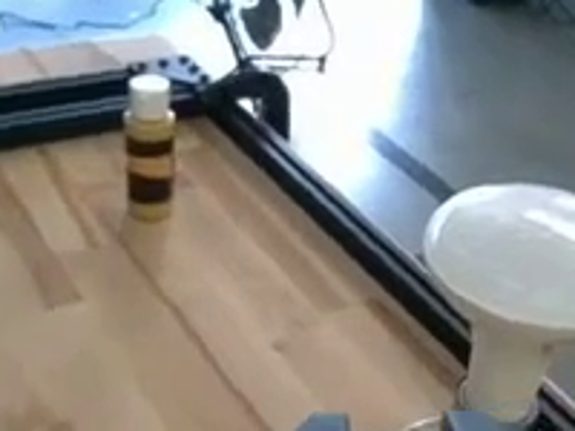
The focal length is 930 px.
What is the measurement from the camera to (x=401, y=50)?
10.598 ft

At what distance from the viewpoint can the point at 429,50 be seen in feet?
10.664

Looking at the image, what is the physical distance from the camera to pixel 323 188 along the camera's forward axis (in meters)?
0.710

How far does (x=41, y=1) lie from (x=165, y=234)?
9.200ft

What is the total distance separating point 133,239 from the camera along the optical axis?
657 millimetres

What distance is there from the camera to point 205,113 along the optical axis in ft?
2.702

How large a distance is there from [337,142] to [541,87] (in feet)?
2.746

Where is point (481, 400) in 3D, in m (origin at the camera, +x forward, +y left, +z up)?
(0.417, -0.088, -0.084)

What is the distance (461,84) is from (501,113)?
217 millimetres

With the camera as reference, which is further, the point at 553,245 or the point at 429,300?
the point at 429,300

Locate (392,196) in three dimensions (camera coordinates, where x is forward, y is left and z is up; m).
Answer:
(2.410, -0.270, 0.045)

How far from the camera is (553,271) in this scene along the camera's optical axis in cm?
36.6

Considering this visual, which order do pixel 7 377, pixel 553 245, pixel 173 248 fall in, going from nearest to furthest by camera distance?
1. pixel 553 245
2. pixel 7 377
3. pixel 173 248

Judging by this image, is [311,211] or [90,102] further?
[90,102]

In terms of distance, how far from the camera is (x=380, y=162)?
2555 mm

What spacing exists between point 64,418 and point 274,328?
143mm

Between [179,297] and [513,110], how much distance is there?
8.021ft

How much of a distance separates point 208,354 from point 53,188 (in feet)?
0.718

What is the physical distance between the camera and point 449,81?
3.053m

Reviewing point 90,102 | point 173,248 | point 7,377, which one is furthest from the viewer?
point 90,102

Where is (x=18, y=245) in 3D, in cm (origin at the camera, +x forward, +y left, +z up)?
(64.3, 18.1, -2.1)

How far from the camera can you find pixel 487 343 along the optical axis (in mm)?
395
